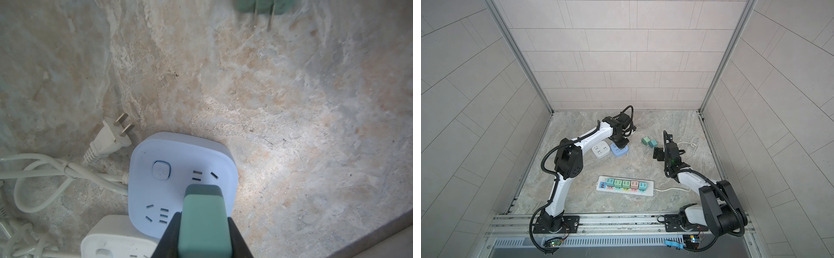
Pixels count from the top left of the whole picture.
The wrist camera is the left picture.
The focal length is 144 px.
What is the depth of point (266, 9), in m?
0.113
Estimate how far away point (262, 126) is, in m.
0.141
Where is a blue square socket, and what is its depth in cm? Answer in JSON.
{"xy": [178, 161], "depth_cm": 12.3}
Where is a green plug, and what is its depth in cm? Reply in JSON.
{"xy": [204, 225], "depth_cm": 7.5}
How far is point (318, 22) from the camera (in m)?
0.118
